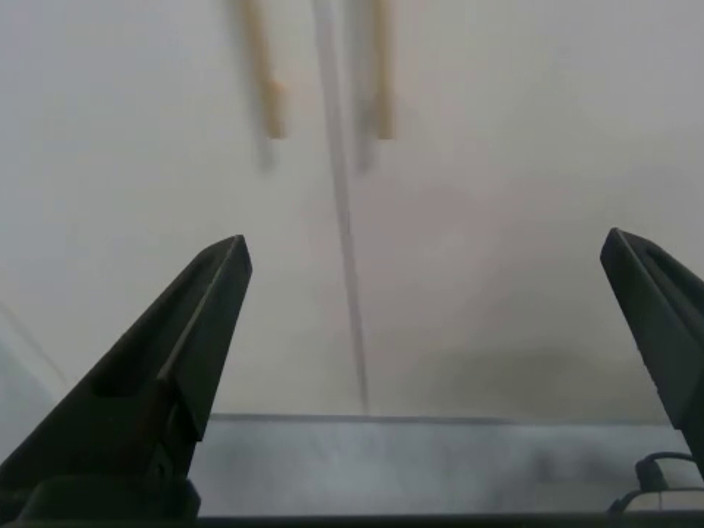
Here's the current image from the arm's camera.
Work out how far the surface at (412, 333) is from the camera's viewpoint. [m] Return JSON.
=> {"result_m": 0.546}
Check whether the surface at (295, 28) lies at a greater depth than the surface at (66, 373). Return JSON.
=> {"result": false}
Checking: how far is the surface at (421, 163) from my camera right now in m? Return JSON.
=> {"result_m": 0.385}
If I'm looking through this camera, how far away is the surface at (355, 451) in m? Return JSON.
=> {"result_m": 0.789}
Could you estimate how far the surface at (385, 163) is from the camera in m? Return JSON.
=> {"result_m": 0.388}
Determine the distance from the surface at (66, 373) to the surface at (355, 451). [m] Return JSON.
=> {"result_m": 0.437}
Quick one: depth of the surface at (685, 154) in m? Return JSON.
=> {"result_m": 0.358}
Distance, the surface at (412, 333) to the surface at (421, 163) in m? Return JSON.
=> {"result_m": 0.228}
